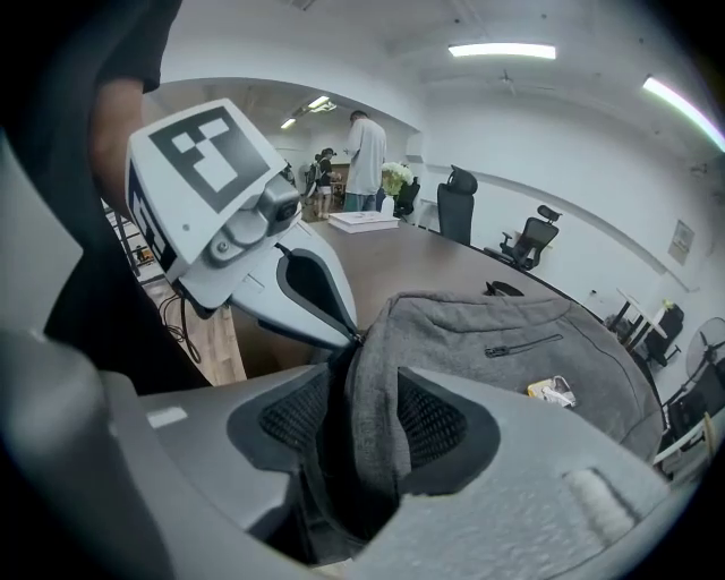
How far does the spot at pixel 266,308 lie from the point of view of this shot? 9.9 centimeters.
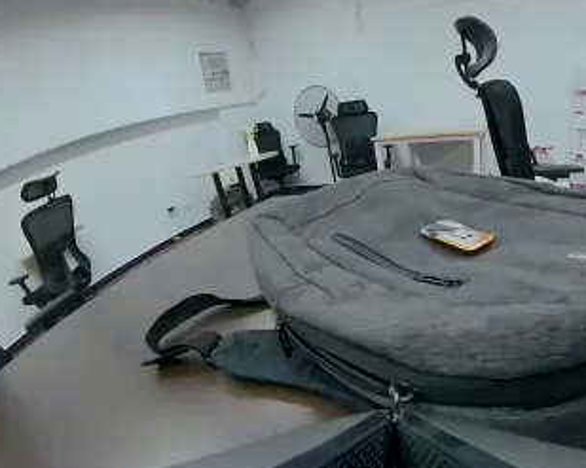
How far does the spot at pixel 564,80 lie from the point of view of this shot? 187.4 centimeters.
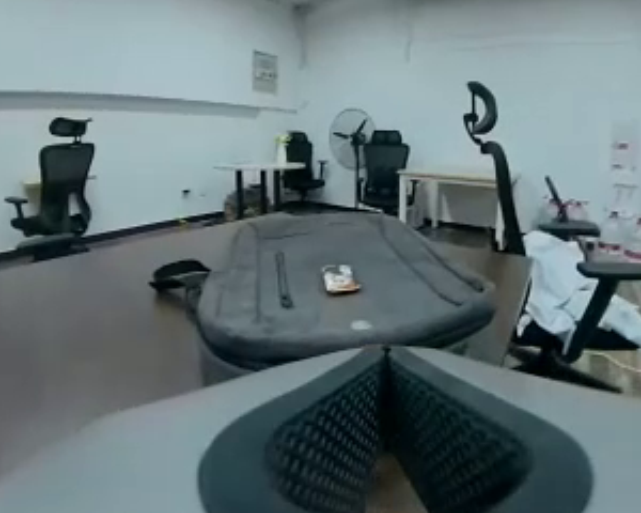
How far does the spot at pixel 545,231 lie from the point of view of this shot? 119.2 centimeters.
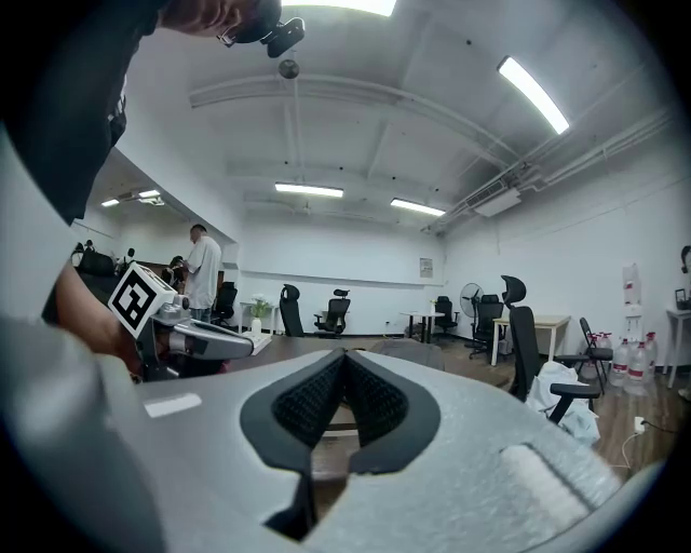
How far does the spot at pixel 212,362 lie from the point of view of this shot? 16.3 centimeters.
